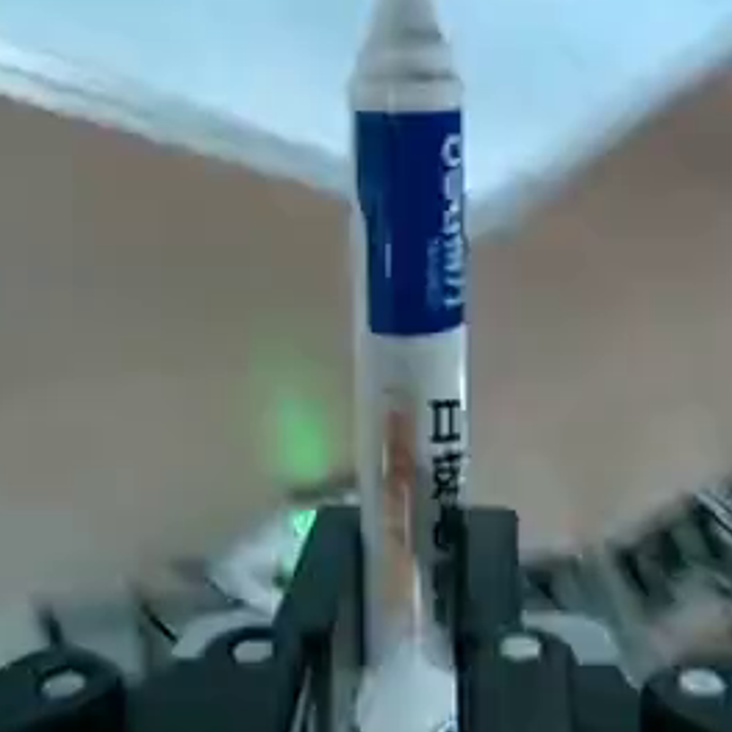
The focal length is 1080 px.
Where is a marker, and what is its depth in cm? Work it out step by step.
Pixel: (406, 95)
Endpoints: (357, 364), (465, 362)
Size in the image = √((465 − 357)² + (364 − 362)²) = 108 px
Real size ≈ 1.4 cm
Depth = focal length × real size ÷ size in the image = 1080 × 1.4 ÷ 108 = 14.0 cm
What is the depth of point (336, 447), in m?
0.777
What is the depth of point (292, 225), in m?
0.496
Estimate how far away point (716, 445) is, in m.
1.202
